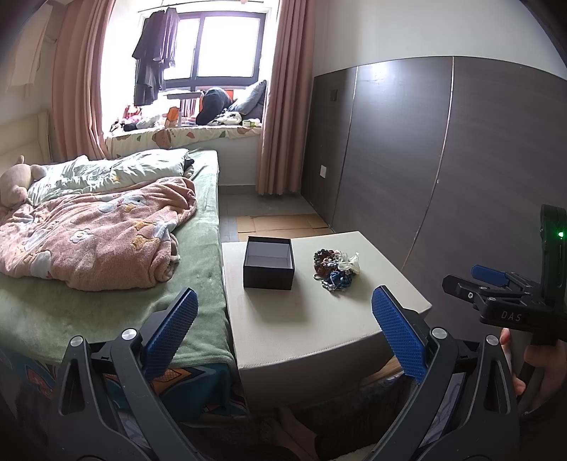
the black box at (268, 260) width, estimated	4.2 inches.
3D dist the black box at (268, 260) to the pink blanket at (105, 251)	15.1 inches.
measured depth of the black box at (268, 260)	18.3 inches.
